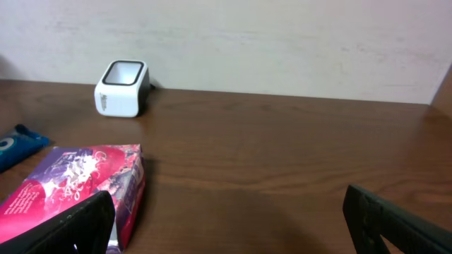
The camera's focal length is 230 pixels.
How should I move, left or right, to get my gripper in line with the blue cookie packet at (x=22, y=142)?
Answer:
left
Along the tool's pointing axis, how far past the tip is the blue cookie packet at (x=22, y=142)? Measure in centimetres. Number only.
Answer:
23.3
